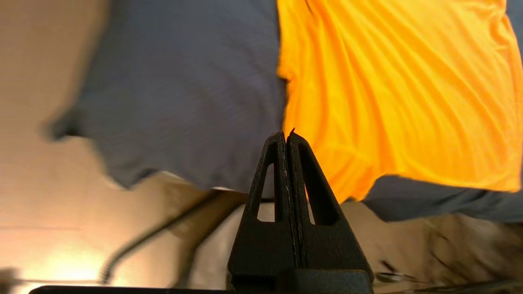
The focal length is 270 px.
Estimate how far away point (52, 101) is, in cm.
81.5
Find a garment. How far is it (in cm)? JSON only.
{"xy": [402, 70], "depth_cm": 46.8}
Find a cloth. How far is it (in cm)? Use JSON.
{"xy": [178, 106], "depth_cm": 32.8}
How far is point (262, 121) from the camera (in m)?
0.363
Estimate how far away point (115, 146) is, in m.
0.349
